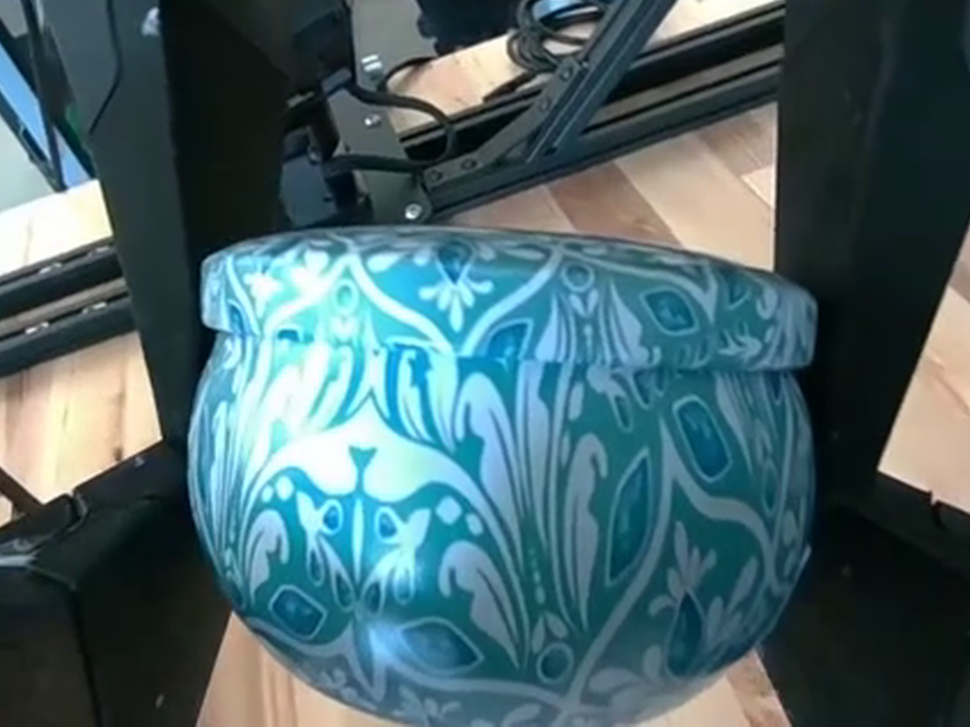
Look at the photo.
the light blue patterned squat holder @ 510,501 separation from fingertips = 0.048 m.
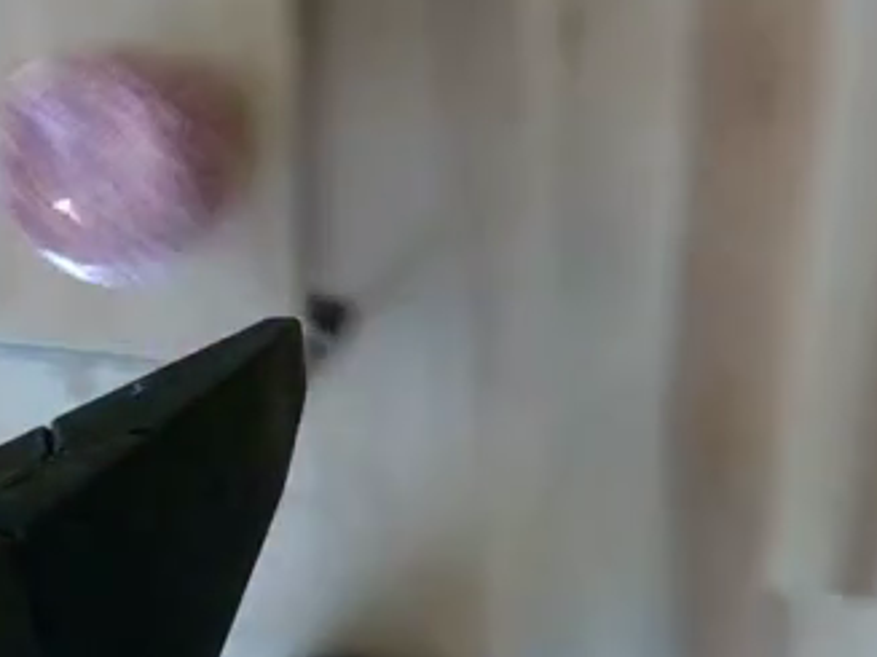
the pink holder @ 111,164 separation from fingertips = 0.174 m.
